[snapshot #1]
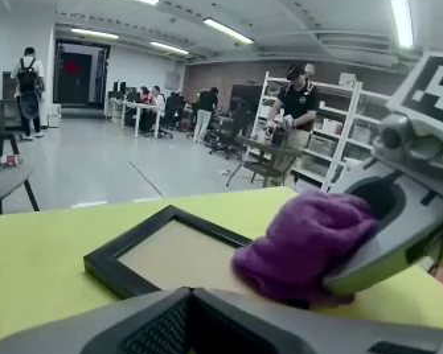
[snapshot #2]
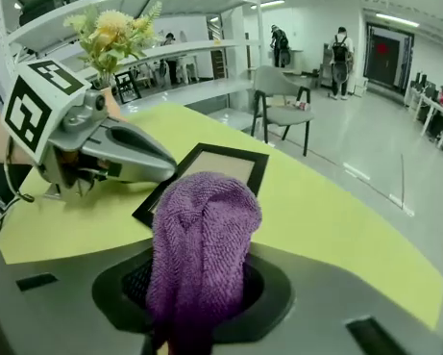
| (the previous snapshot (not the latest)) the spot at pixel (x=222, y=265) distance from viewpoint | 0.5 ft |
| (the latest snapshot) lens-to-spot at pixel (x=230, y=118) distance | 5.7 ft |
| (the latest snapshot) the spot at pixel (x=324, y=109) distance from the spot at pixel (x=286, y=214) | 10.2 ft |
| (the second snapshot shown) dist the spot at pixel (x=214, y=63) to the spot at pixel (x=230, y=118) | 9.0 ft |
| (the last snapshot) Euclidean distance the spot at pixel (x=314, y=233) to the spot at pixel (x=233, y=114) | 6.2 ft |
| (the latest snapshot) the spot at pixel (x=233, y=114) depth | 6.0 ft |
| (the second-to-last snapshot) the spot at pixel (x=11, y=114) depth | 8.7 ft |
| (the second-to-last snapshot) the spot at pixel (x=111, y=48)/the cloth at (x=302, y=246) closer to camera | the cloth at (x=302, y=246) |
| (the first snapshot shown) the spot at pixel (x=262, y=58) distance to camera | 15.8 ft |
